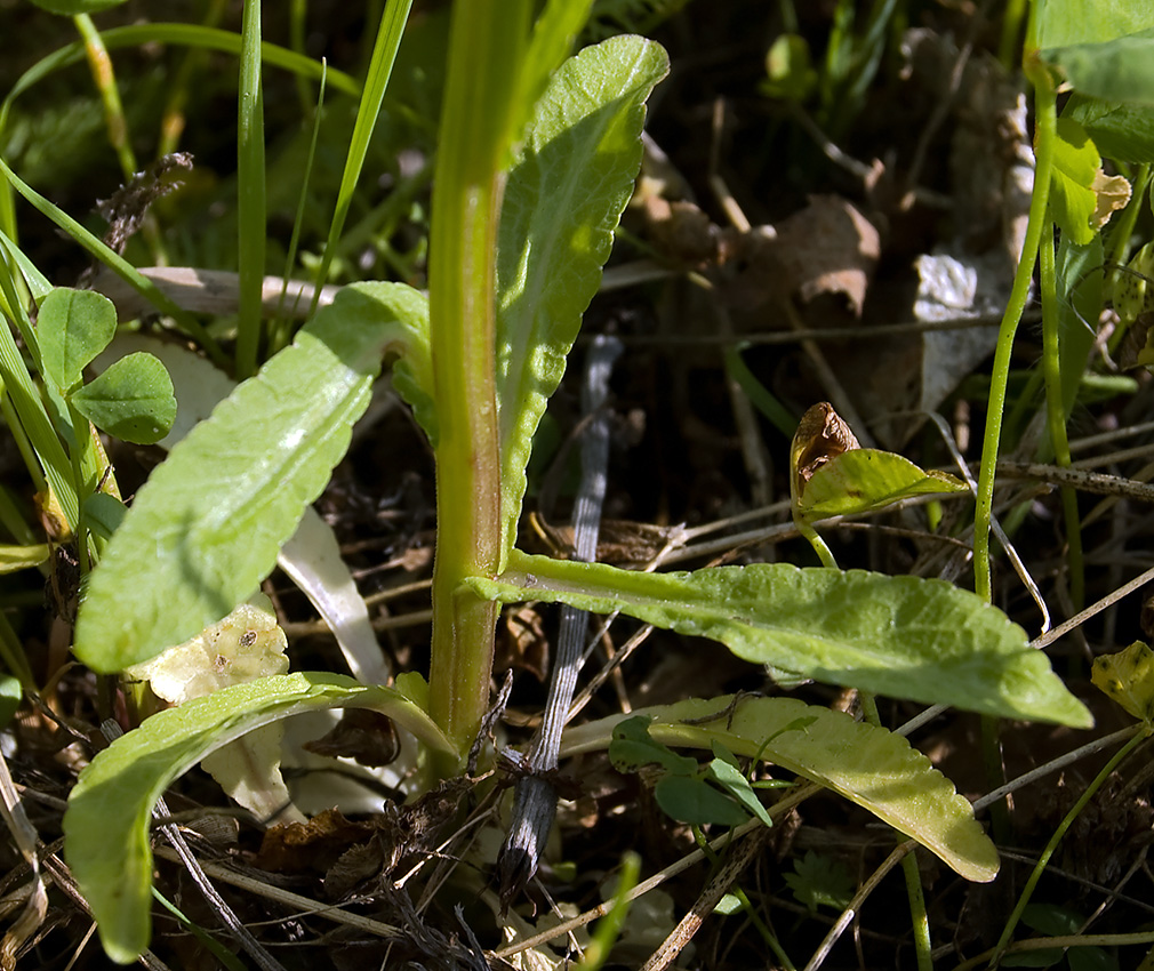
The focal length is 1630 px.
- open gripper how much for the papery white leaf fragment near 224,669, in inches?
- 0.6 in
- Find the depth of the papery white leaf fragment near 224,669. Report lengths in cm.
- 18.0 cm
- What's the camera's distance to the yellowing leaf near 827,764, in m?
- 0.170 m
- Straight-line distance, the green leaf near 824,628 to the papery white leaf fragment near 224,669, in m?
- 0.067 m
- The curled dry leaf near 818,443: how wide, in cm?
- 0.5 cm
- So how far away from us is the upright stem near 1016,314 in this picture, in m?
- 0.167 m
